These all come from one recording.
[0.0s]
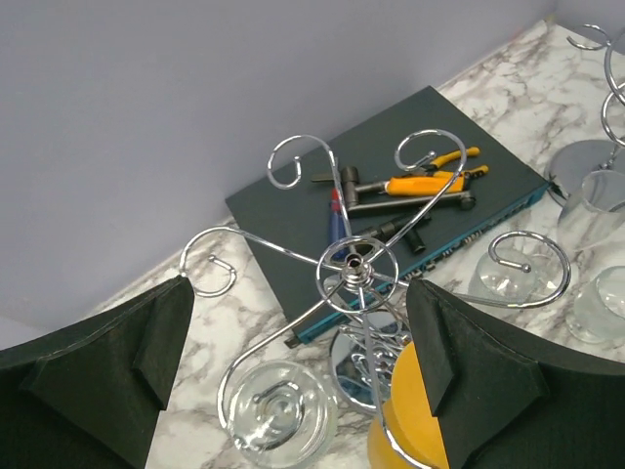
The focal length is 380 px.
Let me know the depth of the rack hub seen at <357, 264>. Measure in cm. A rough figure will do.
25
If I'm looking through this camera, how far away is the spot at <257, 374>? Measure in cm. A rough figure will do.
23
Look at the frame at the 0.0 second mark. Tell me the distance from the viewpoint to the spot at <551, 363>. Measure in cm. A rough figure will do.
7
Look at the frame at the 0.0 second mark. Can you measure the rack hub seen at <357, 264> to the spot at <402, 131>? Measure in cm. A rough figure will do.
49
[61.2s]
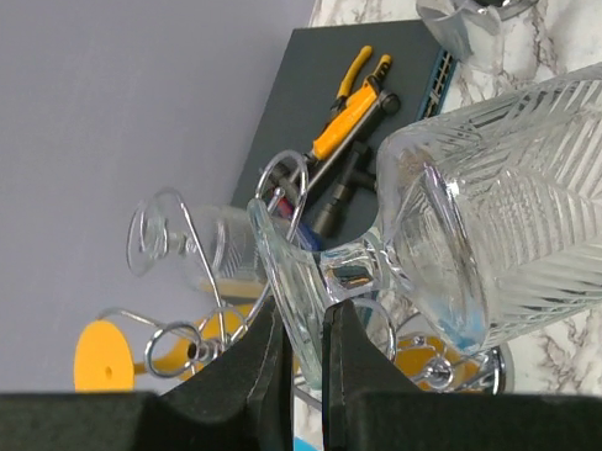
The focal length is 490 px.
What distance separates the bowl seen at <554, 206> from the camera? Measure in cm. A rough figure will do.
11
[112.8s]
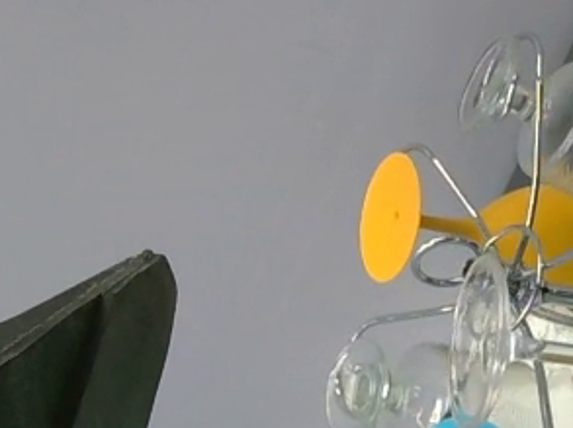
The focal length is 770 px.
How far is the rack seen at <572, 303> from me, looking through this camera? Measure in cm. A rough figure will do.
35
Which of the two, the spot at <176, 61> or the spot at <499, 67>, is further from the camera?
spot at <176, 61>
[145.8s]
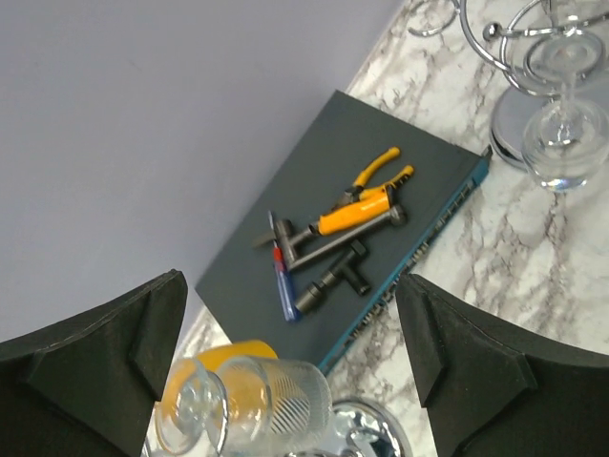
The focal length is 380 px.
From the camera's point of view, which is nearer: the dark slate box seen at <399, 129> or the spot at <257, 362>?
spot at <257, 362>
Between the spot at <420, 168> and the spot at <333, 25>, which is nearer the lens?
spot at <420, 168>
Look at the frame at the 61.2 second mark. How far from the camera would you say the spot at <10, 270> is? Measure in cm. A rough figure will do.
59
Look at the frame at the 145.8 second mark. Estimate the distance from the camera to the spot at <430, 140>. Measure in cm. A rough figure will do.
52
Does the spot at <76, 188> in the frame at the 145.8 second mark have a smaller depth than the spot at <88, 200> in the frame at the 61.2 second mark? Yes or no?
yes
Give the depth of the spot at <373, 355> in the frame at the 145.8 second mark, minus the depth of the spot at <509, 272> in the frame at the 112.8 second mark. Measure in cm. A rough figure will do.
17
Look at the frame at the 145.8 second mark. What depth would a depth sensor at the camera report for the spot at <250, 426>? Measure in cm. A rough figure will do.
25
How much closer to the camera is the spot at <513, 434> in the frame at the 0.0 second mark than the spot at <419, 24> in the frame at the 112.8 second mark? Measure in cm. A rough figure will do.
72
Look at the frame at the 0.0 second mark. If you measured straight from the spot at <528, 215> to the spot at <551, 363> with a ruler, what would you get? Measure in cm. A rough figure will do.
62
